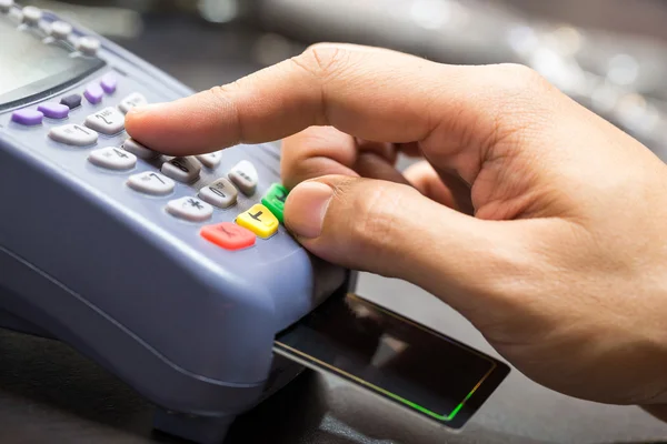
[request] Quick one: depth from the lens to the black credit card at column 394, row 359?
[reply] 34.9 cm
